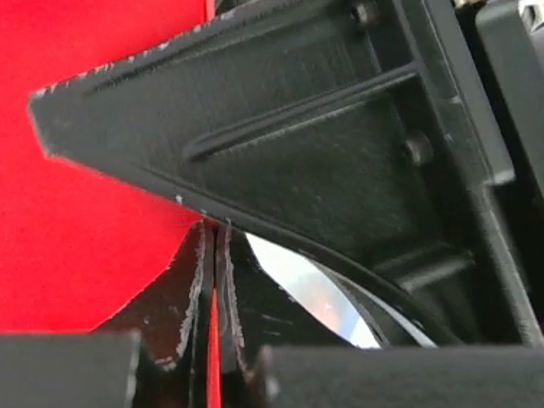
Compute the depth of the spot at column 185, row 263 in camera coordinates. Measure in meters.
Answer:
0.105
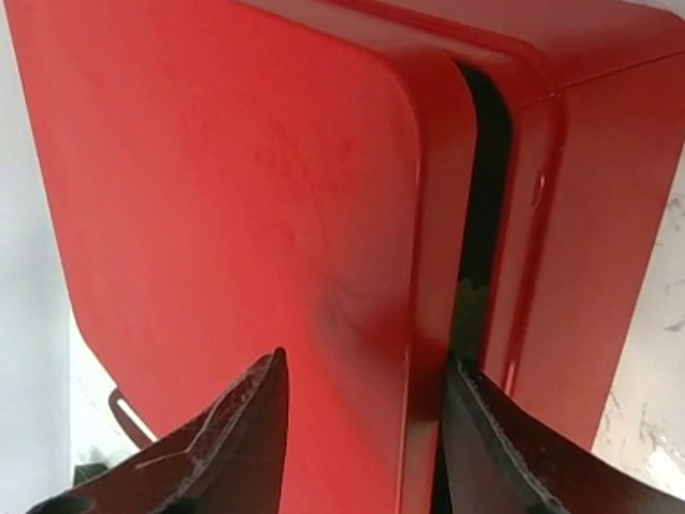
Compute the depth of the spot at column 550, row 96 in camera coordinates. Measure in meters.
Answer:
0.115
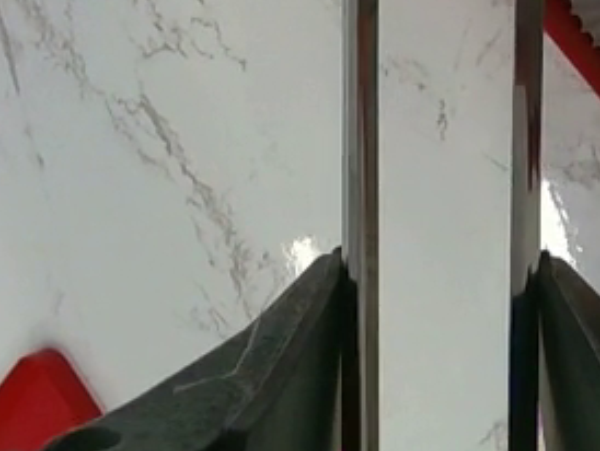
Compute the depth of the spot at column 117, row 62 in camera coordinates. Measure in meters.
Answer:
0.364
